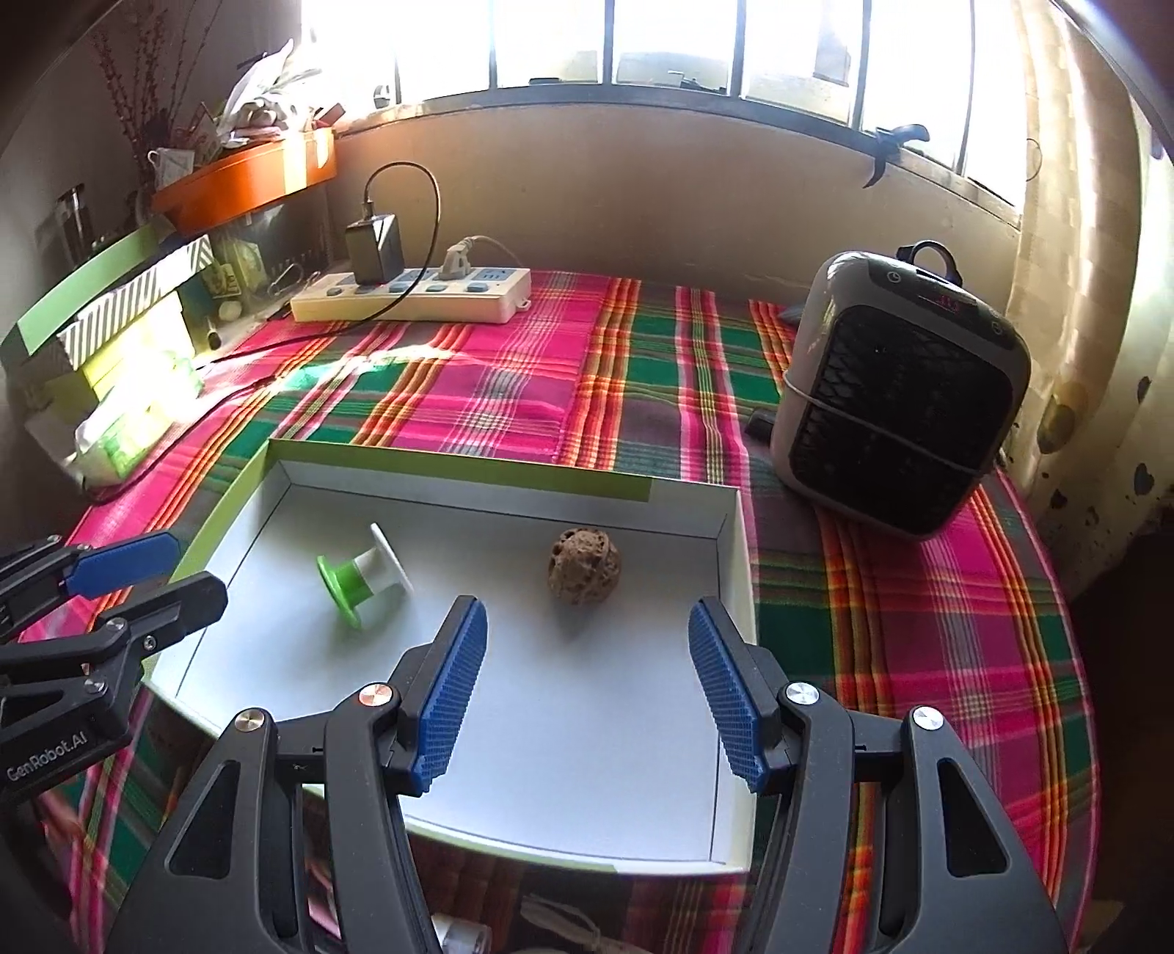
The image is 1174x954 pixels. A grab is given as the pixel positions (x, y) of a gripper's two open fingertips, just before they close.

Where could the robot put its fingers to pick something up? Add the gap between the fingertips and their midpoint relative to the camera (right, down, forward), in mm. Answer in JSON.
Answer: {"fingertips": [[522, 578], [643, 583]], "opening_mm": 50, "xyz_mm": [0, 36, 182]}

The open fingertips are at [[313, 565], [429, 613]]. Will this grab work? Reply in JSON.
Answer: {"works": true}

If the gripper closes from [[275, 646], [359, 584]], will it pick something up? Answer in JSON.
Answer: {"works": false, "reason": "finger_hits_object"}

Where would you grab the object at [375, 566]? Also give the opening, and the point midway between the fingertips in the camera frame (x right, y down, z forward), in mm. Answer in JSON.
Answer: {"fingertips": [[321, 619], [420, 553]], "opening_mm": 54, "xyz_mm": [-92, 40, 176]}

